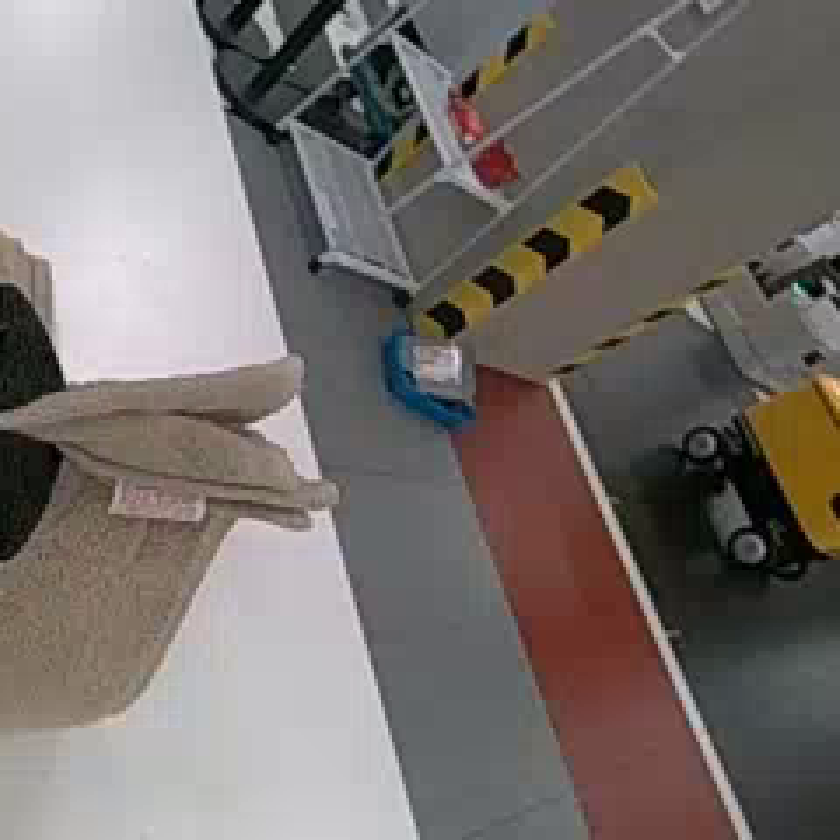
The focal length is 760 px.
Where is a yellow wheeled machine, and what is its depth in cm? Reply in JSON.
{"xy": [810, 491], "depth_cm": 337.4}
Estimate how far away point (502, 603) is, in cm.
204.9
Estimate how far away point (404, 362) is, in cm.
216.7
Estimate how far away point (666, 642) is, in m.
2.618
